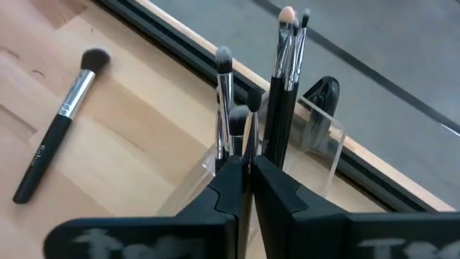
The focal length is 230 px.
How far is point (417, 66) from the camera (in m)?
1.48
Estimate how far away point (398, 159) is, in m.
1.23
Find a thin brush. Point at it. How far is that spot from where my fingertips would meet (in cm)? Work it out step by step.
Where the fingertips would meet: pixel (251, 167), depth ~ 10.9 cm
Thin brush: pixel (224, 65), depth ~ 10.0 cm
Ahead = object depth - fingertip depth = 10.0 - 10.9 = -0.9 cm
Right of the fingertips ~ -1.2 cm
Down from the fingertips ~ -4.5 cm
Distance = sqrt(ahead**2 + right**2 + down**2) = sqrt((-0.9)**2 + (-1.2)**2 + (-4.5)**2) = 4.7 cm
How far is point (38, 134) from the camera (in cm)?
18.9
